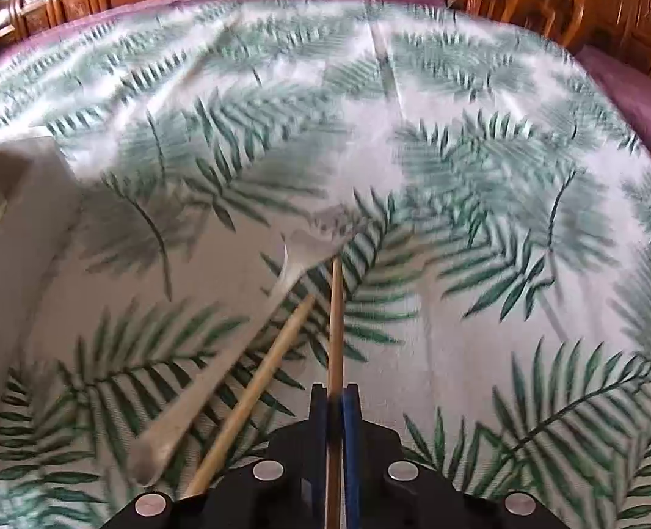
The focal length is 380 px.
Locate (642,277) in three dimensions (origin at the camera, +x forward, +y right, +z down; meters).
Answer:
(0.194, 0.220, 0.002)

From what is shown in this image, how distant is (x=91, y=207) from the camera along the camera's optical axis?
21.3 cm

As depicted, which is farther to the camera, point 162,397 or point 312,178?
point 312,178

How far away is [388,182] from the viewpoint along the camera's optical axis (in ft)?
0.738

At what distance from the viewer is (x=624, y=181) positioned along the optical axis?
254mm

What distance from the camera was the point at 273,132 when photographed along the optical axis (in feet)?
0.825

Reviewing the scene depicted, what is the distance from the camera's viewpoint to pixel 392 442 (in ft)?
0.291

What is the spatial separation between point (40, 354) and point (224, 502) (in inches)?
6.32

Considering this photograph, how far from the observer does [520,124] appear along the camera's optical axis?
280mm

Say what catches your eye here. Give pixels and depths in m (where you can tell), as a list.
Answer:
- wooden chopstick [336,331]
- metal fork [218,368]: 0.157 m

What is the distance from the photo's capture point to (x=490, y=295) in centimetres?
18.1

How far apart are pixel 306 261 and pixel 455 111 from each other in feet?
0.634

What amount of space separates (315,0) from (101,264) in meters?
0.484

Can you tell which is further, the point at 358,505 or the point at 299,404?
the point at 299,404

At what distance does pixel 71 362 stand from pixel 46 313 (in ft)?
0.133

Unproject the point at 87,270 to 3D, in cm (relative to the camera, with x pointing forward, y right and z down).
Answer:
(18.5, -13.7, 0.0)

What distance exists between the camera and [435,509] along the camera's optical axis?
0.062 m

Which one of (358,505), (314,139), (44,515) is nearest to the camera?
(358,505)
